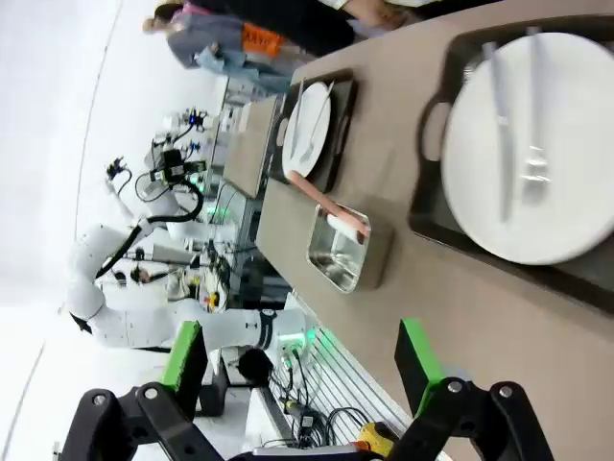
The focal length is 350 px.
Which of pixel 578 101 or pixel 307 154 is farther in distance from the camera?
pixel 307 154

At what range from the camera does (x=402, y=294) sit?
0.49m

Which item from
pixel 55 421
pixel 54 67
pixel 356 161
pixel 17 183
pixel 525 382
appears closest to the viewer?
pixel 525 382

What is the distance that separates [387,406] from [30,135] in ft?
15.84

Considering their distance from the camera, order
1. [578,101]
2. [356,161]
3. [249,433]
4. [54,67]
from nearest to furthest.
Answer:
[578,101]
[356,161]
[249,433]
[54,67]

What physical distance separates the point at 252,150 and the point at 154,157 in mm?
1204

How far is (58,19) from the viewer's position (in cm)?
290.1

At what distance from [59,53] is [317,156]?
4.41m

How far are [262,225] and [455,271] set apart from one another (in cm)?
80.2

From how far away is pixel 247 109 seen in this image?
7.573 ft

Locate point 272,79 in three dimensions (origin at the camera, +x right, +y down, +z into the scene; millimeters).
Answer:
(-357, -1598, 3276)

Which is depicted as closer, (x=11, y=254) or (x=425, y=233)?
(x=425, y=233)

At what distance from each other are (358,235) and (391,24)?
0.55 meters

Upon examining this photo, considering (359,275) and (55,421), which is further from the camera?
(55,421)

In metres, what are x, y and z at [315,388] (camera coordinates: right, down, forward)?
(0.021, 0.449, 0.967)

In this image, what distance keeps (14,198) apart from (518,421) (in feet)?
17.13

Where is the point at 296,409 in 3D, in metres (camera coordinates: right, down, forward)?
(-0.034, 0.518, 0.960)

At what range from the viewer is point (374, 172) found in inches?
23.55

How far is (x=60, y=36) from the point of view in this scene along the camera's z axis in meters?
3.01

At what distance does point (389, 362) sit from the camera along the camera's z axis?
0.49 meters

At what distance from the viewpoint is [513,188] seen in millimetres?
329

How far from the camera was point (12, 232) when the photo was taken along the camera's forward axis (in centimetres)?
354.8

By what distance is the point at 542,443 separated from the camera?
74 mm
